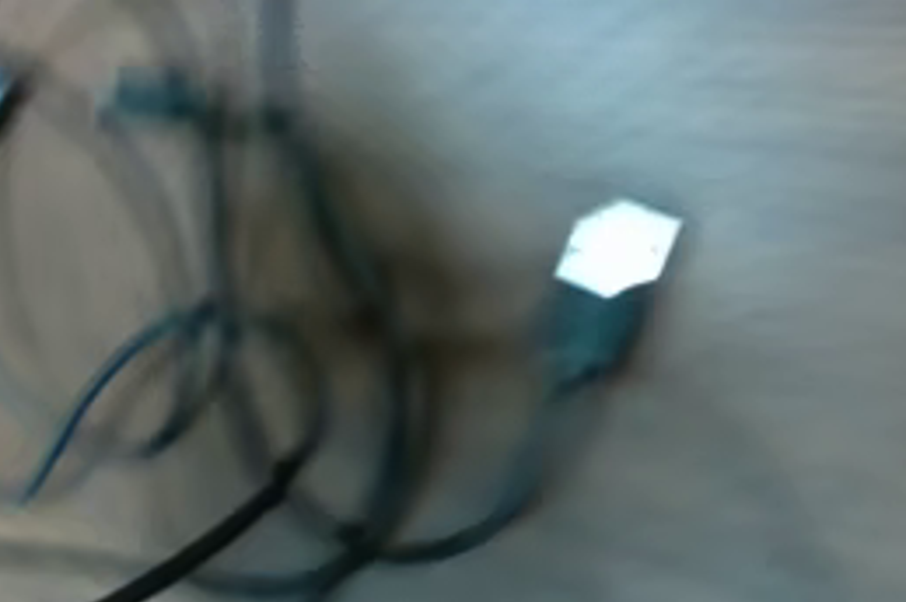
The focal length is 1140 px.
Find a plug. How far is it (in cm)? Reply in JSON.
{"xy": [617, 253], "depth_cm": 20.5}
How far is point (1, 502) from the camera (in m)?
0.37
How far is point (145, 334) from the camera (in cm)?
30.6
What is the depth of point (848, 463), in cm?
18.1
